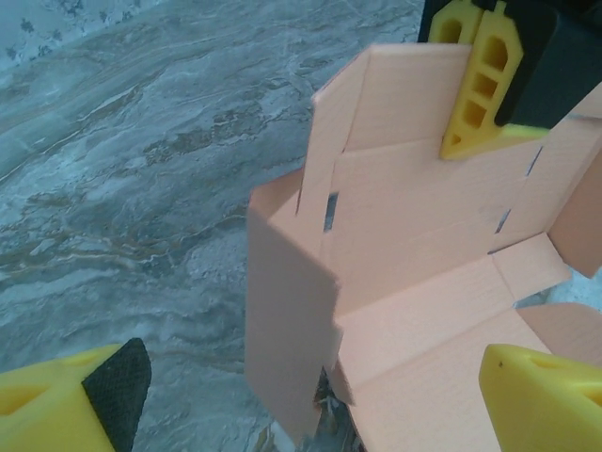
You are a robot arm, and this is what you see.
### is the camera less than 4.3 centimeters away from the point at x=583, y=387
no

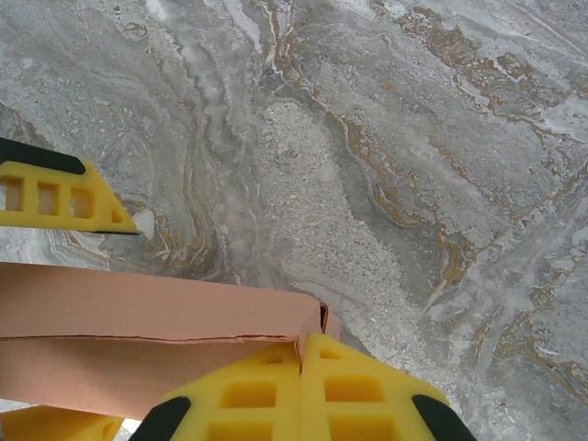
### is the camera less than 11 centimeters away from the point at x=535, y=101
no

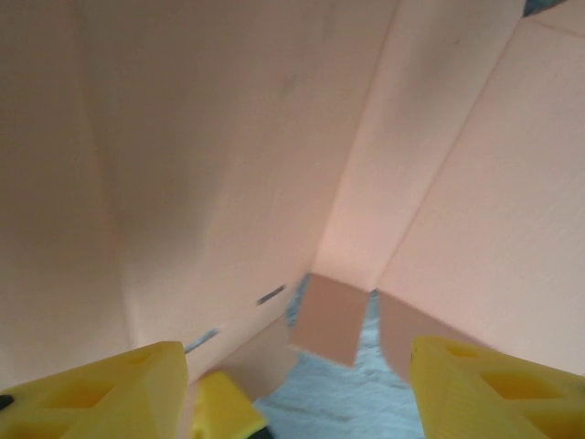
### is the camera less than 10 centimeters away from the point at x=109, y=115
yes

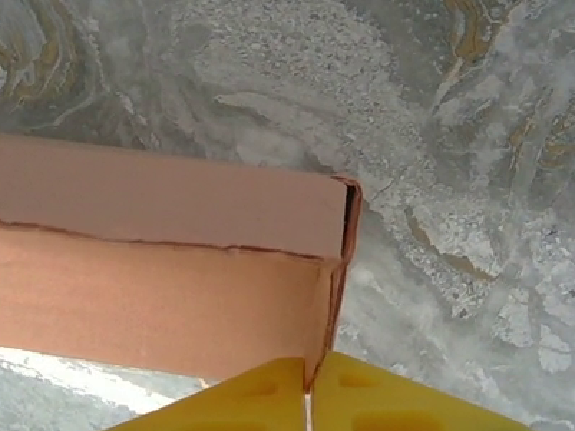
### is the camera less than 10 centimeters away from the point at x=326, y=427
yes

